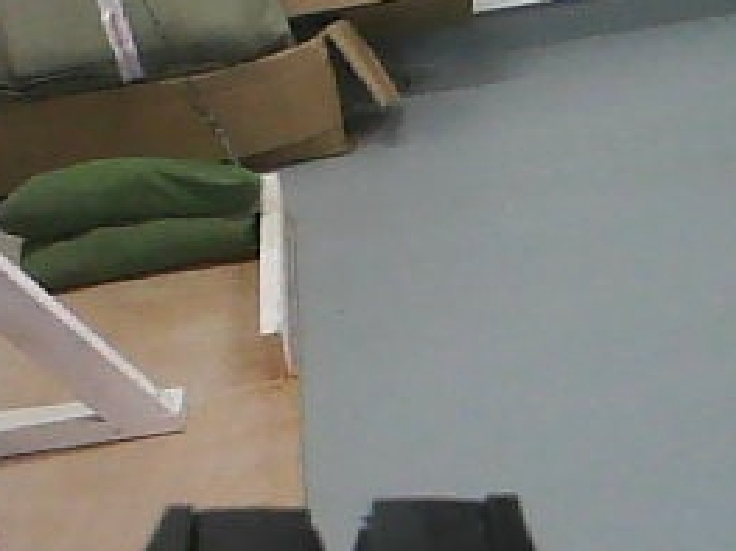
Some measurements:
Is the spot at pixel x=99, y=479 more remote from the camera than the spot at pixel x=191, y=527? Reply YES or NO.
YES
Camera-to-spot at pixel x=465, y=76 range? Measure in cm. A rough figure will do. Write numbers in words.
Three hundred twenty-five centimetres
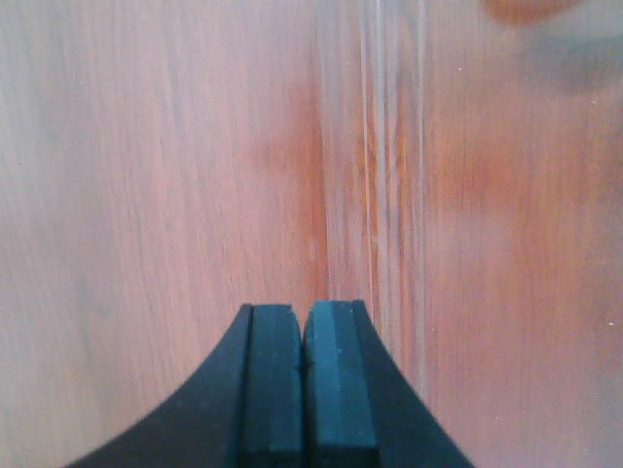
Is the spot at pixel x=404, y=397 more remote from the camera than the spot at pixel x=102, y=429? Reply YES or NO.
NO
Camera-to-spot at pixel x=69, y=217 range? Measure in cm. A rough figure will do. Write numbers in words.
Twenty-five centimetres
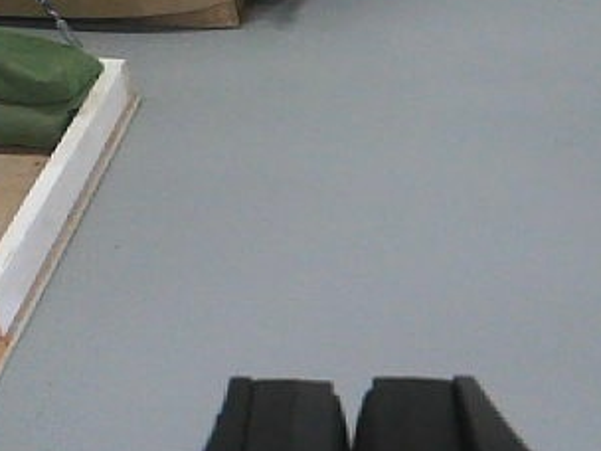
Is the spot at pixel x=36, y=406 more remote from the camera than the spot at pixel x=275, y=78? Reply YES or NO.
NO
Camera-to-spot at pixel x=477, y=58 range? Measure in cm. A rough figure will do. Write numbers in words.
One hundred ninety-nine centimetres
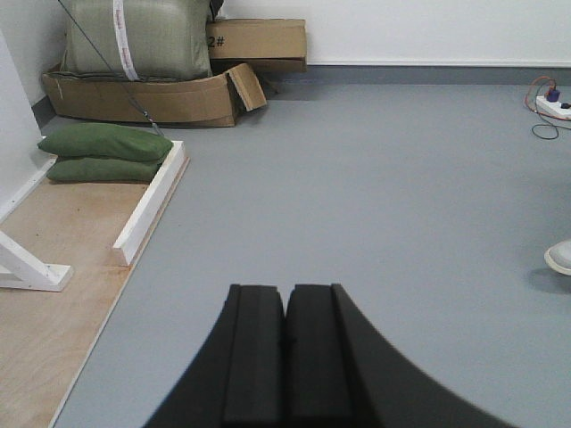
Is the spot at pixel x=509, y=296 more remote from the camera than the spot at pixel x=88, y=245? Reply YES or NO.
NO
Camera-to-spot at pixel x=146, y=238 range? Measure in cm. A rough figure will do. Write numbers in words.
One hundred forty-nine centimetres
